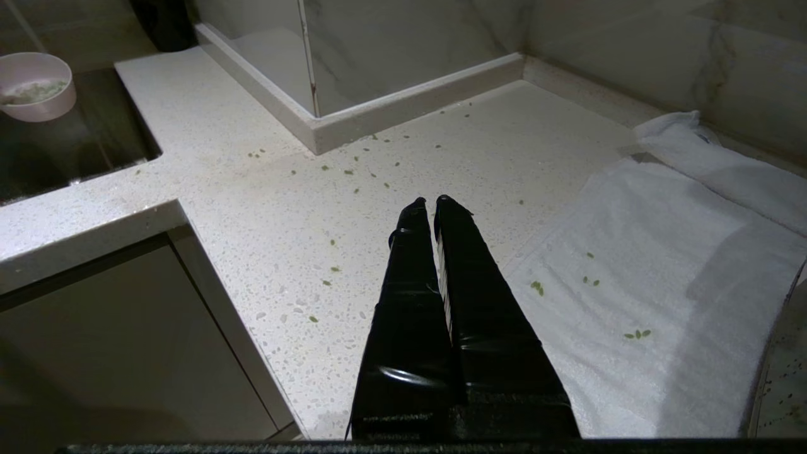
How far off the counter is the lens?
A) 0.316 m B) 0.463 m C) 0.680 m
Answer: A) 0.316 m
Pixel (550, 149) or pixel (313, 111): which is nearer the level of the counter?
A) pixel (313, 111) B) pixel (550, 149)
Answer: B) pixel (550, 149)
